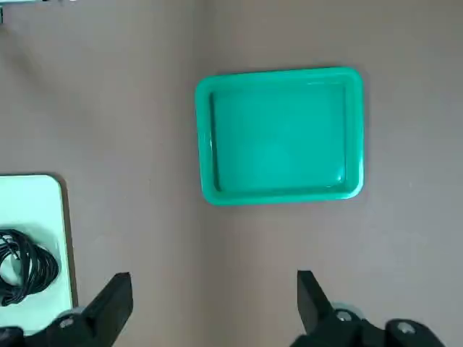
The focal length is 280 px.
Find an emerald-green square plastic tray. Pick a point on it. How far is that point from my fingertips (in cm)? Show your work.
Where the fingertips would meet: at (217, 272), depth ≈ 15.6 cm
Emerald-green square plastic tray: at (280, 133), depth ≈ 59.4 cm
Ahead = object depth - fingertip depth = 59.4 - 15.6 = 43.8 cm
Right of the fingertips ≈ 11.0 cm
Down from the fingertips ≈ -14.2 cm
Straight-line distance = sqrt(ahead^2 + right^2 + down^2) = sqrt(43.8^2 + 11.0^2 + (-14.2)^2) = 47.3 cm
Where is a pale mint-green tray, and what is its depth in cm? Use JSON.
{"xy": [31, 202], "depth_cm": 63.0}
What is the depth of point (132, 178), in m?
0.619
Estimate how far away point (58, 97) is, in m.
0.607
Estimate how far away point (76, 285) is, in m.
0.654
